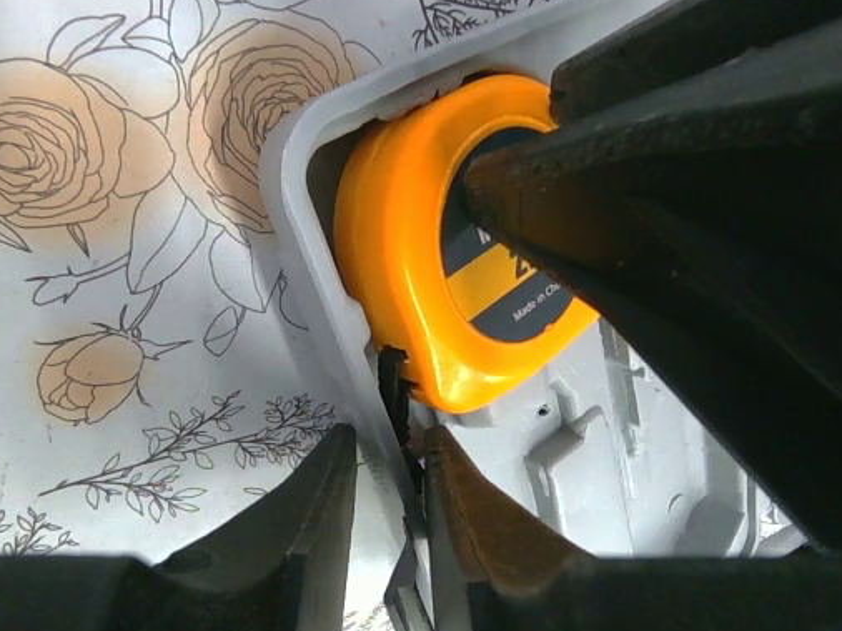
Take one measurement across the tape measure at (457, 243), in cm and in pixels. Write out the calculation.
Real span: about 5.6 cm
Edge pixels: (427, 105), (491, 399)
Span in pixels = sqrt((491 - 427)^2 + (399 - 105)^2) = 301 px
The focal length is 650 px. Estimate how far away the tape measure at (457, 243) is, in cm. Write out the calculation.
Depth = focal length * real span / span in pixels = 650 * 5.6 / 301 = 12.1 cm
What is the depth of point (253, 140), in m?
0.120
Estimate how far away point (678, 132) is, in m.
0.065
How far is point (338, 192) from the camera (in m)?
0.119
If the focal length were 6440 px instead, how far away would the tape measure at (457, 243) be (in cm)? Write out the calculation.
Depth = focal length * real span / span in pixels = 6440 * 5.6 / 301 = 119.8 cm
